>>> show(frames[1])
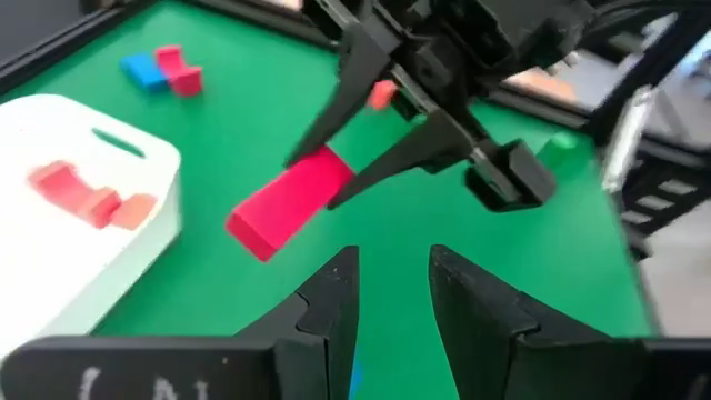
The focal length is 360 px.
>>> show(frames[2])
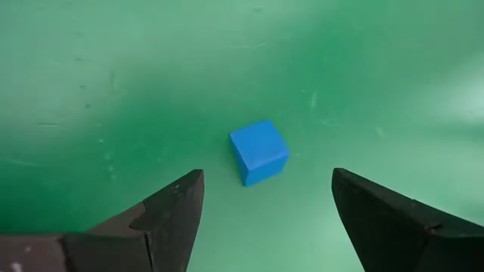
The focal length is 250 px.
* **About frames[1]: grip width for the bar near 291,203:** 23 mm
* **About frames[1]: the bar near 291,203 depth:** 160 mm
